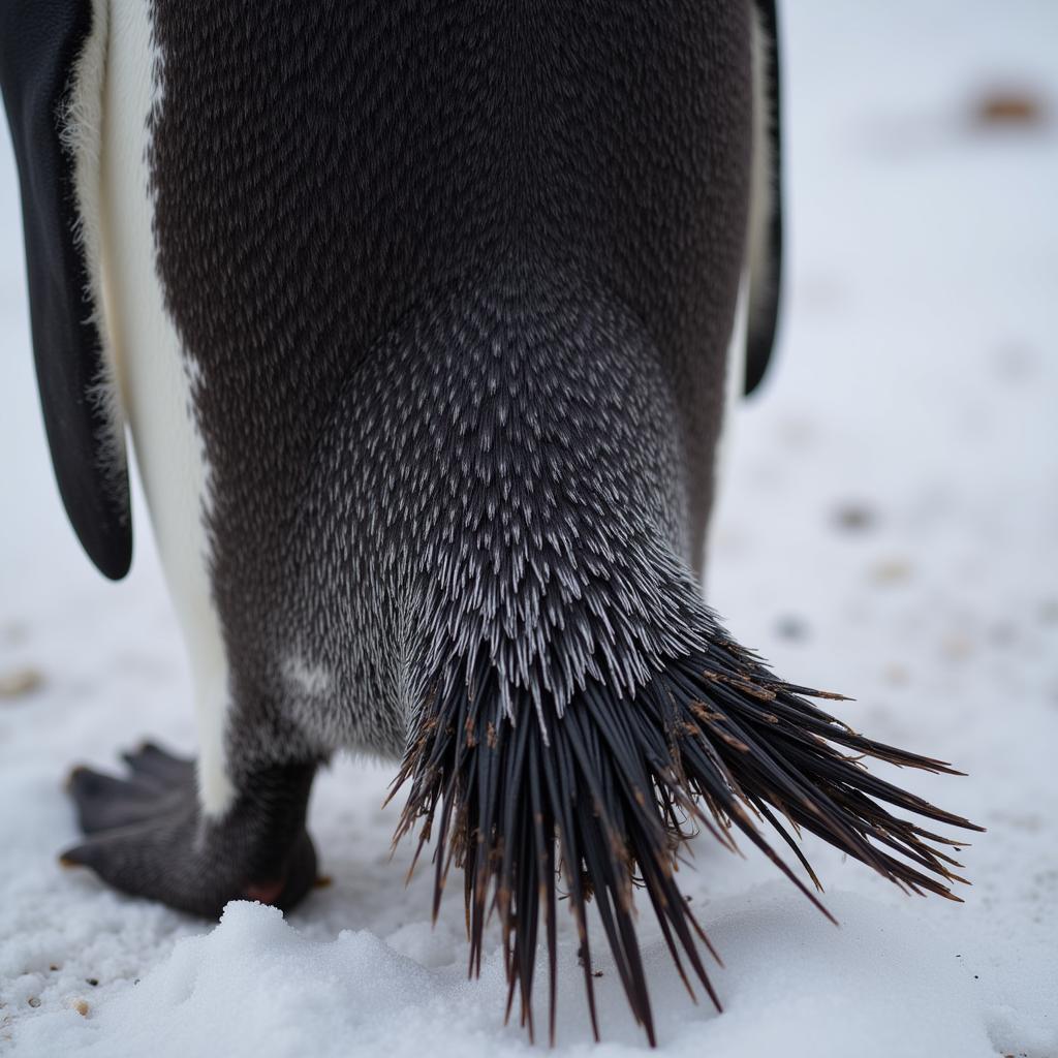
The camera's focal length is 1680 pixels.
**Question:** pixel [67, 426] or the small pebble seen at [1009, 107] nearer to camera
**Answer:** pixel [67, 426]

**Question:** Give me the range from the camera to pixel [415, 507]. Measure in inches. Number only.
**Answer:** 11.4

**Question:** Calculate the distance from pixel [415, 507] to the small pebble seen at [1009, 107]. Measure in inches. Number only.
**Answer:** 29.7

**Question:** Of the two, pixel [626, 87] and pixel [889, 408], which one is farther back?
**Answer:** pixel [889, 408]

